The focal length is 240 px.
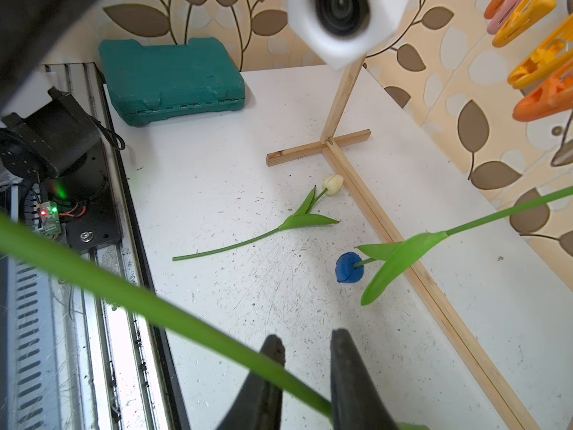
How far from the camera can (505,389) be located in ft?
1.074

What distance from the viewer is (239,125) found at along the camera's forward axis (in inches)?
20.94

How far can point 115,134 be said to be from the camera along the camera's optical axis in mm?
451

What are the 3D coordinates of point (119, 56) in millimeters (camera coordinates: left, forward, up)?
(326, 491, 291)

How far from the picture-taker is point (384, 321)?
371 millimetres

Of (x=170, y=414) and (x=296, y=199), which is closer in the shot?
(x=170, y=414)

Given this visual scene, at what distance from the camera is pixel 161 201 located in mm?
413

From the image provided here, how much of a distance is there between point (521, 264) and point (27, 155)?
81.5 centimetres

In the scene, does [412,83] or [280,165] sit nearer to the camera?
[280,165]

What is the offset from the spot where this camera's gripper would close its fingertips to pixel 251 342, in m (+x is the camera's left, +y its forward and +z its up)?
(0.054, 0.236, -0.111)

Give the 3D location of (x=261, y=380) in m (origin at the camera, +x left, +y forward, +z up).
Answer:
(0.007, 0.072, -0.045)

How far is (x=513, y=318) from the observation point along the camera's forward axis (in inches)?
16.09

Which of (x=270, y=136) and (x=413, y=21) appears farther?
(x=413, y=21)

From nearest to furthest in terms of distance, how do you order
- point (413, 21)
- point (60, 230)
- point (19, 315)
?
point (19, 315) → point (60, 230) → point (413, 21)

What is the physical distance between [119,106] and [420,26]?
28.39 inches

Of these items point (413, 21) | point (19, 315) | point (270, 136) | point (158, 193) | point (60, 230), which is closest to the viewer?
point (19, 315)

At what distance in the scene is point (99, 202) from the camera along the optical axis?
0.380m

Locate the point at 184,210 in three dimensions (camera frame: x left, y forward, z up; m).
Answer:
(0.166, 0.411, 0.007)

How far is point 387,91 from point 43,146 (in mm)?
790

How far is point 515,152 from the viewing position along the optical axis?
47.7 centimetres

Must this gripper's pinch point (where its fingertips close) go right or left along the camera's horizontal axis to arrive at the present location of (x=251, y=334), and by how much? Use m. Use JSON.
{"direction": "left", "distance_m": 0.054}

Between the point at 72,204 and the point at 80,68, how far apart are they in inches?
13.15

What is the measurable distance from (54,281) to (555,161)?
836 millimetres

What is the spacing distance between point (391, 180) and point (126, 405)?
0.555 meters

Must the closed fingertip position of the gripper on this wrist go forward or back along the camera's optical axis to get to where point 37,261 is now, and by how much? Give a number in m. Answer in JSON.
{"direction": "back", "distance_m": 0.043}

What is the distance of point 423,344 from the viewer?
0.362 m

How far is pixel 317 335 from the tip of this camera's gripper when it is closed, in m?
0.278
